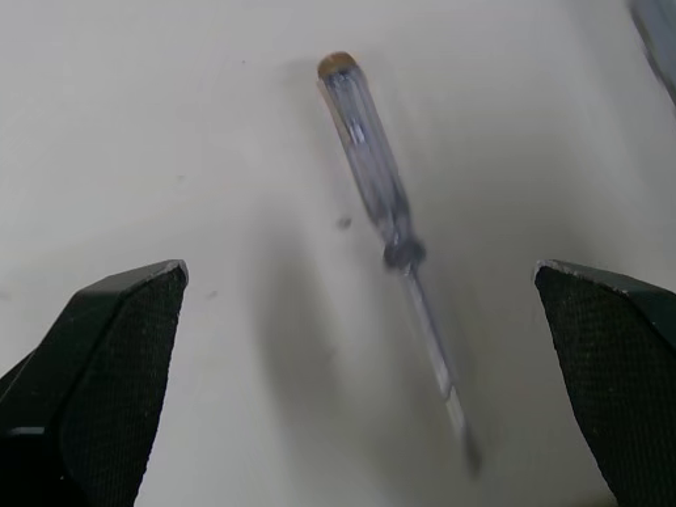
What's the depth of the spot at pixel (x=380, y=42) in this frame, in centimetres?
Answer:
16.6
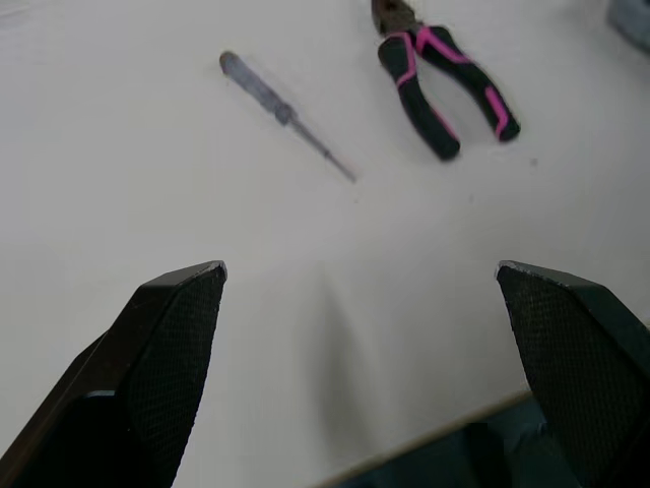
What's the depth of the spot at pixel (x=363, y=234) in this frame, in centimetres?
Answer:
20.6
